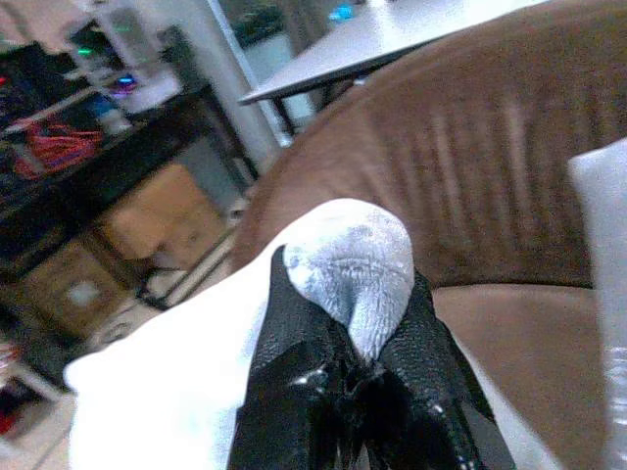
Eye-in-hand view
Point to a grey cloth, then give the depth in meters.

x=353, y=269, 0.067 meters

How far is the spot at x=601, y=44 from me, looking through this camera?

0.483 meters

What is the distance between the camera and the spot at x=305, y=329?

0.063 meters

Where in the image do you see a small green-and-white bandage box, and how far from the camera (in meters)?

No small green-and-white bandage box in this image

